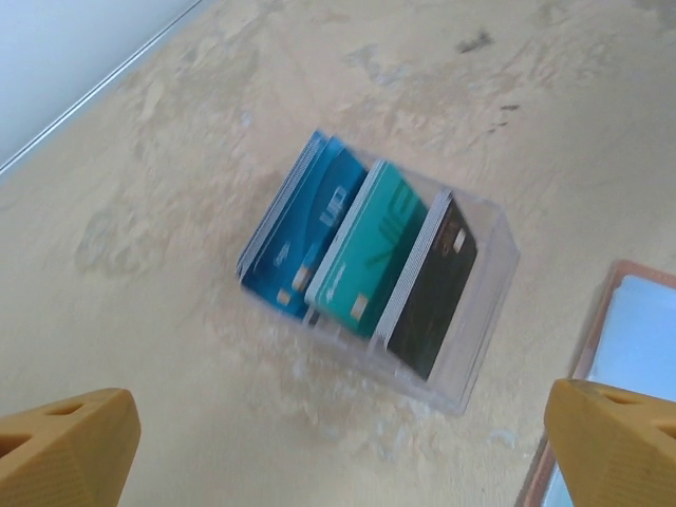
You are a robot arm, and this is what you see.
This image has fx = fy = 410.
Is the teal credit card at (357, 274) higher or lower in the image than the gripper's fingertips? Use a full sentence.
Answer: The teal credit card at (357, 274) is higher in the image.
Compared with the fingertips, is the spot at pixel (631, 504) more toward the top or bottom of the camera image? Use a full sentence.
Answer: The spot at pixel (631, 504) is nearer the bottom of the camera image than the fingertips.
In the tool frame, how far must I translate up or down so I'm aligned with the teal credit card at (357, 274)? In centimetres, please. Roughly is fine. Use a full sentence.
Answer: In gripper coordinates, the vertical correction needed to align with the teal credit card at (357, 274) is 3 centimetres down.
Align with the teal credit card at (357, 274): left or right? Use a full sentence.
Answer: With respect to the fingers, the teal credit card at (357, 274) is located on the right.
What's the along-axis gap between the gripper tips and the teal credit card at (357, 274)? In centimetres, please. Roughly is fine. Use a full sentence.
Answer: The approach depth from the fingertips to the teal credit card at (357, 274) is about 11 centimetres.
